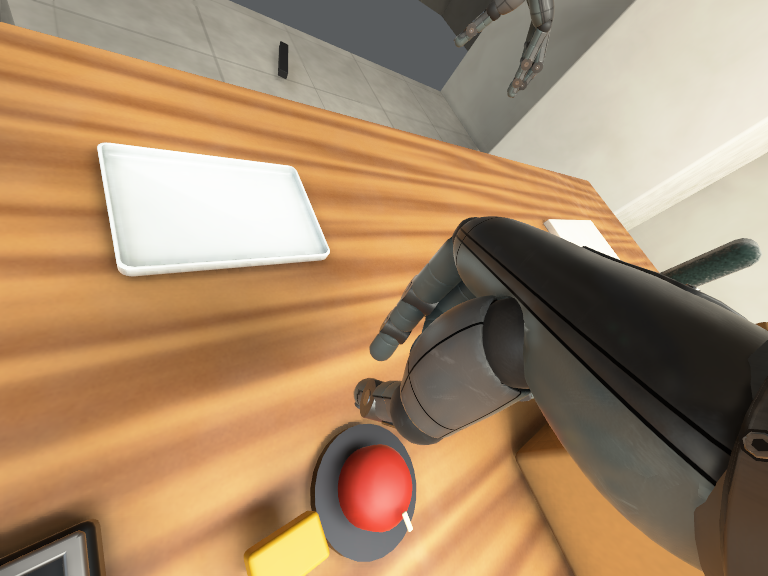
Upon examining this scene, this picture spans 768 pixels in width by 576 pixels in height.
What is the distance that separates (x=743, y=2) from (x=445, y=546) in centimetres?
187.7

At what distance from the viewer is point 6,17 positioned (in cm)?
57.4

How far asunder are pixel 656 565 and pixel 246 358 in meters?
0.385

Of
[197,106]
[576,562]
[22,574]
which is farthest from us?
[197,106]

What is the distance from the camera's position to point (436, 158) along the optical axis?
63.0cm

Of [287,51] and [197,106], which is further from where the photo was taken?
[287,51]

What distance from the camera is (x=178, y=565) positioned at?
178 mm

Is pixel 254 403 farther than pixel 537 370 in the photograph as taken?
Yes

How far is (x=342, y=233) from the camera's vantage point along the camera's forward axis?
0.381 metres

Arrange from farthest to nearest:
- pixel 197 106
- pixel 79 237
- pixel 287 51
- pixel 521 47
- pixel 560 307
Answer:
pixel 521 47 → pixel 287 51 → pixel 197 106 → pixel 79 237 → pixel 560 307

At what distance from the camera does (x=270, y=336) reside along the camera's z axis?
0.890ft

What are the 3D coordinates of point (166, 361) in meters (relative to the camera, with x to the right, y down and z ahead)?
(-0.159, 0.054, 0.223)

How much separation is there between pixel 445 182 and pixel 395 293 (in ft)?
1.063

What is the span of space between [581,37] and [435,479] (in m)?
3.316

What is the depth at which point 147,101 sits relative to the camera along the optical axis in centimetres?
32.4

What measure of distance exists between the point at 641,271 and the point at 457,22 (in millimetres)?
7045

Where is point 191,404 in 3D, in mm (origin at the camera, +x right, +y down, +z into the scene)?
(-137, 83, 218)

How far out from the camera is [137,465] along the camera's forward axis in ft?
0.621

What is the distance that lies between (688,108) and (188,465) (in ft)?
6.024

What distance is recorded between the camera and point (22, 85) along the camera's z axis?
0.867 feet

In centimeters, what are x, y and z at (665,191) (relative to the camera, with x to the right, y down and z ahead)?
(128.6, -44.1, 139.5)

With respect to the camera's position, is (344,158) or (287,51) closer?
(344,158)

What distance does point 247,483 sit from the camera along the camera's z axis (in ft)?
0.699
